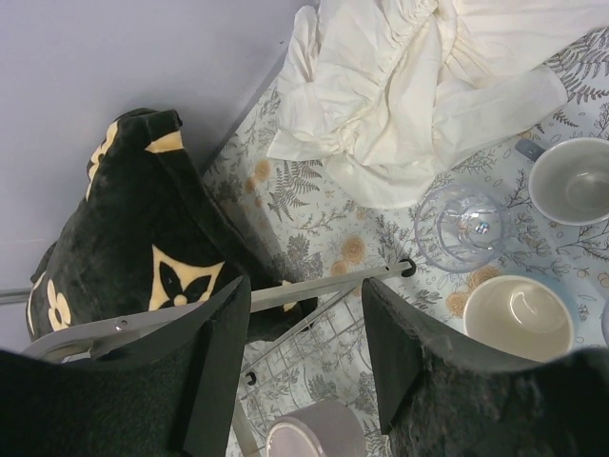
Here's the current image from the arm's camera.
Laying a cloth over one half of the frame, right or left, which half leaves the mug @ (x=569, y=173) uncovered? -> left
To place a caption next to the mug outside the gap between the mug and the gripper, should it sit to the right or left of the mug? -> right
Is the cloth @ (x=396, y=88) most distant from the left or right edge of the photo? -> left
